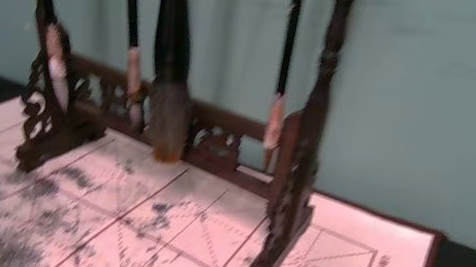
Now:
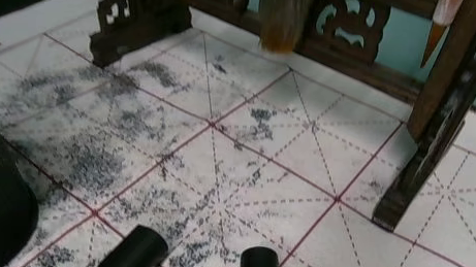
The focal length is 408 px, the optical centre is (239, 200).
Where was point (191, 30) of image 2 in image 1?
[105, 138]
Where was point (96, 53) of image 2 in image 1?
[21, 160]
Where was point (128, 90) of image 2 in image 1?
[49, 191]
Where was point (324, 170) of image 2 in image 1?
[209, 251]
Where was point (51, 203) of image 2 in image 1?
out of view
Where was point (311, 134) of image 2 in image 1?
[200, 222]
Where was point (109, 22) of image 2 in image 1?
[32, 137]
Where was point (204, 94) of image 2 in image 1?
[114, 193]
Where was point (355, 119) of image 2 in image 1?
[236, 207]
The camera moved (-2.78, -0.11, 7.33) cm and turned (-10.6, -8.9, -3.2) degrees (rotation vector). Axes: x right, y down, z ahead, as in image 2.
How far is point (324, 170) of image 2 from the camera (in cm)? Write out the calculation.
In image 1: (209, 251)
Lens distortion: small
With the camera's turn undone = (209, 251) rotated by (10.6, 8.9, 3.2) degrees = (272, 175)
Disparity in x = 272 − 324 = -52 px
Pixels from centre = 272 − 239 = 33 px
Depth = (focal length × move right − pixels from centre × move ahead) ÷ disparity = (408 × (-2.78) − 33 × 7.33) ÷ (-52) = (-1134.24 − 241.89) ÷ (-52) = -1376.13 ÷ (-52) = 26.5 cm
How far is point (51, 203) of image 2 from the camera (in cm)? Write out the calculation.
In image 1: out of view, so can't triangulate
Depth by eye ≈ 23.4 cm
